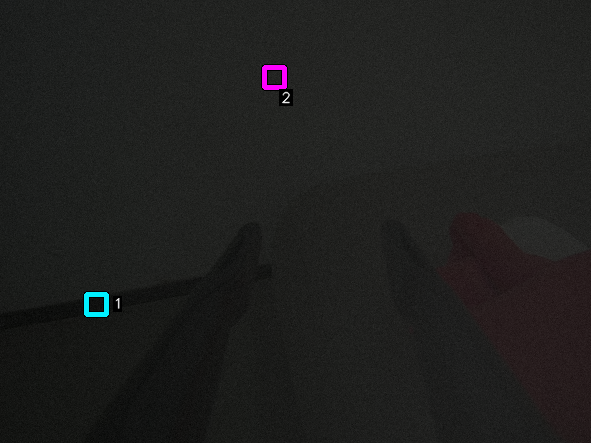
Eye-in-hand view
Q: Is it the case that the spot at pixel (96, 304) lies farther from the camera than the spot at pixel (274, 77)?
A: Yes.
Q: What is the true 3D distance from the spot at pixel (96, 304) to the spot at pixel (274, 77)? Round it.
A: 0.72 meters.
